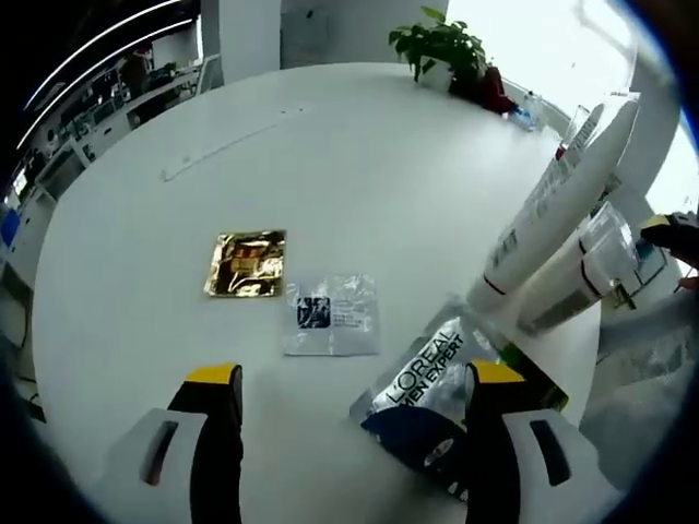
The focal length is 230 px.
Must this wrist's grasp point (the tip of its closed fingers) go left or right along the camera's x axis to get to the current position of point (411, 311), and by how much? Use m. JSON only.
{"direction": "right", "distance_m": 0.044}

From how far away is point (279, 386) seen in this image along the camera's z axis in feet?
0.414

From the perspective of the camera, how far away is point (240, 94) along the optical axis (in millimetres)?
471

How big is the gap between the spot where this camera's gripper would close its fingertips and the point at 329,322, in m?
0.034

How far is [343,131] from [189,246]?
27.0 cm

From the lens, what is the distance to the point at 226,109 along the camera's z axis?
39.2 centimetres

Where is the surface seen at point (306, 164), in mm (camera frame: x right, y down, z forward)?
(-58, -117, 256)

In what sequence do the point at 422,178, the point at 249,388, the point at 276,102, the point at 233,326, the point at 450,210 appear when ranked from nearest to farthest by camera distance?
the point at 249,388, the point at 233,326, the point at 450,210, the point at 422,178, the point at 276,102

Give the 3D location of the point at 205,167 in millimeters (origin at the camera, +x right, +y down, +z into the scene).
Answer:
(-204, -129, 250)

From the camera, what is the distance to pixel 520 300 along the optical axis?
0.174 m

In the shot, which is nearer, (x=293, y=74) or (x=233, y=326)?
(x=233, y=326)

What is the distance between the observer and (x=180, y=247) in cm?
17.7

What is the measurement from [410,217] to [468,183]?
123 millimetres

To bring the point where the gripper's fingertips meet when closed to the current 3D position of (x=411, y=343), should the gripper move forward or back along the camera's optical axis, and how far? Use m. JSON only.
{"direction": "forward", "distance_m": 0.025}

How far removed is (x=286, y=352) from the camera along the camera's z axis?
140 millimetres

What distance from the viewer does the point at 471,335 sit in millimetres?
150

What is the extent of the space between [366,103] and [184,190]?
40.1 centimetres

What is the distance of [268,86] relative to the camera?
1.656ft

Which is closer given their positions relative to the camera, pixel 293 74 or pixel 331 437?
pixel 331 437

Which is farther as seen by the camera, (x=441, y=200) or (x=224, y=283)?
(x=441, y=200)

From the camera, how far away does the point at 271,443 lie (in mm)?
104

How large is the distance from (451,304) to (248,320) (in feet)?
0.500

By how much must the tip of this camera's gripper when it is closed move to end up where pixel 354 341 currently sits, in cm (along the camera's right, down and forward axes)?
(0.3, 0.2, 2.4)

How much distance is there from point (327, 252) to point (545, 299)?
18.2 cm

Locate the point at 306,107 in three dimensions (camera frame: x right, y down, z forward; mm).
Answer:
(-96, -307, 380)

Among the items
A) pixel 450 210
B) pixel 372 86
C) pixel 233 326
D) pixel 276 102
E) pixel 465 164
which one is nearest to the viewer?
pixel 233 326

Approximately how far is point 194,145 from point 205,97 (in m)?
0.455
